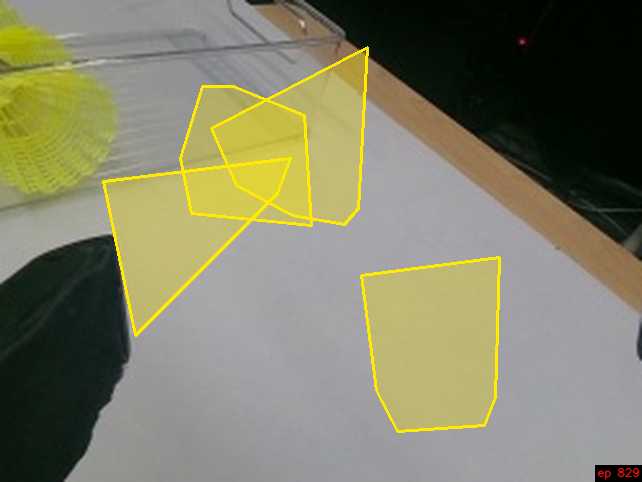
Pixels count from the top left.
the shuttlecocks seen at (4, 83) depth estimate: 22.2 cm
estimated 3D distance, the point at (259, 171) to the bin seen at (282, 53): 7.5 cm
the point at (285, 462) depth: 22.3 cm
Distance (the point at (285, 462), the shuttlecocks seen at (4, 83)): 18.6 cm
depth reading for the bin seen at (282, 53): 31.1 cm
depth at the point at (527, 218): 42.5 cm
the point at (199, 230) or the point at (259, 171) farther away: The point at (259, 171)
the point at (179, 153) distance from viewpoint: 32.0 cm
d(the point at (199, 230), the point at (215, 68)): 8.5 cm
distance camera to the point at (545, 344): 31.2 cm
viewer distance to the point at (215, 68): 28.7 cm
